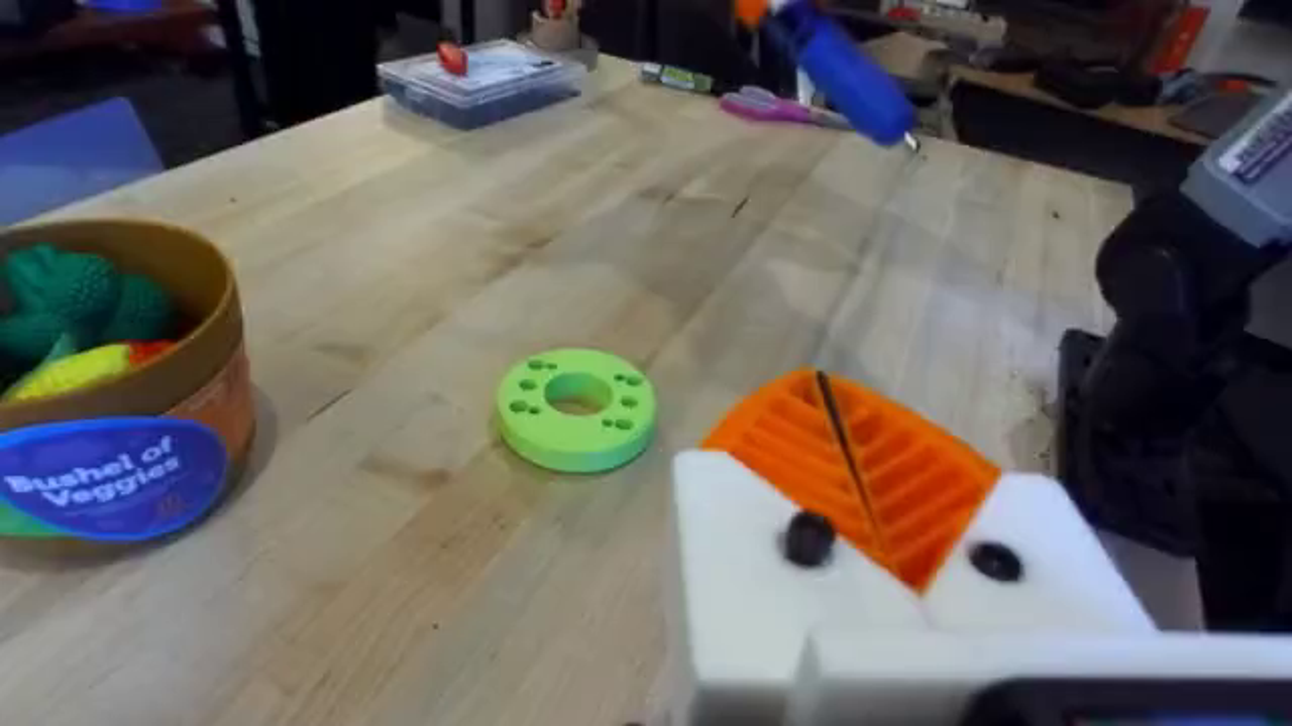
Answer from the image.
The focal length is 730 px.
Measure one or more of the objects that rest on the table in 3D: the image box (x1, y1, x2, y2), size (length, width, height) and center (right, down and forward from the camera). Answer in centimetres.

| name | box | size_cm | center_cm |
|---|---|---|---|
| green plastic ring | [497, 349, 656, 474] | [8.5, 8.1, 2.2] | [-3.9, 2.8, 40.9] |

